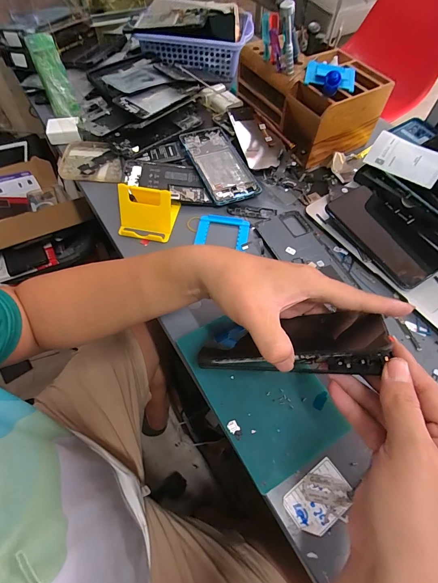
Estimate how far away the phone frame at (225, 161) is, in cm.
49.3
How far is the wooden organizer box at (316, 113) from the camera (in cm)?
51.3
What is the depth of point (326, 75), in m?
0.422
